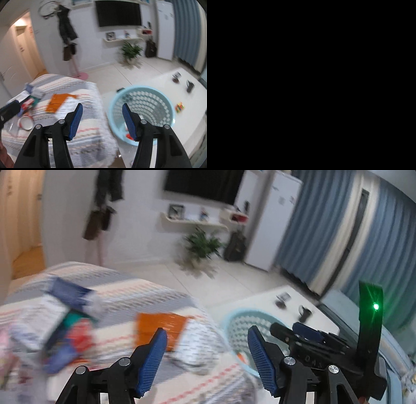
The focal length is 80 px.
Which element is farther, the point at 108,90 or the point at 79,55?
the point at 79,55

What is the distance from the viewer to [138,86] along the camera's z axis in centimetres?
37.2

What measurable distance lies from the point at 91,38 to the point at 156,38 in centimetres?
188.2

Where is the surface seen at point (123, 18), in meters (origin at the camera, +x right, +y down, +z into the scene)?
(0.433, -1.391, 1.367)

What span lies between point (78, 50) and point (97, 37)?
473mm

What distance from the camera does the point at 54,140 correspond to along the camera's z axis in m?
0.047

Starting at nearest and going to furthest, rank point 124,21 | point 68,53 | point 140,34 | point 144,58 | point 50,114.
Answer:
1. point 50,114
2. point 68,53
3. point 124,21
4. point 140,34
5. point 144,58

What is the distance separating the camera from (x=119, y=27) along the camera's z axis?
4.995ft

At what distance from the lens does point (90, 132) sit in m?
0.178

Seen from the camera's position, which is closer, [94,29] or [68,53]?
[68,53]

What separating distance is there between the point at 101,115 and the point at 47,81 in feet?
1.124

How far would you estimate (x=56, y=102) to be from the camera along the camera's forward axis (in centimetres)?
24.6

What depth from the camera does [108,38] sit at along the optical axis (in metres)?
1.604

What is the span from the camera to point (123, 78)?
151.1 centimetres

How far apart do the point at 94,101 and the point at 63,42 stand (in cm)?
124.5

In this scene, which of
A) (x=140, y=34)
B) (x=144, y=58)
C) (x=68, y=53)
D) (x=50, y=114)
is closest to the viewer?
(x=50, y=114)

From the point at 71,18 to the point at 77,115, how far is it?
5.800 ft

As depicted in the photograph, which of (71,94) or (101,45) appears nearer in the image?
(71,94)

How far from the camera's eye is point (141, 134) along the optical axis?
2.36 inches

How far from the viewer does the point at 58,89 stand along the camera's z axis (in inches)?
12.58

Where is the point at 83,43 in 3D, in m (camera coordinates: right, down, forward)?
(-0.413, -0.814, 1.544)

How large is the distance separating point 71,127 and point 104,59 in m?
1.913

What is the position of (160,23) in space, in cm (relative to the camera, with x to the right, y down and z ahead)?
(143.3, -152.2, 133.2)
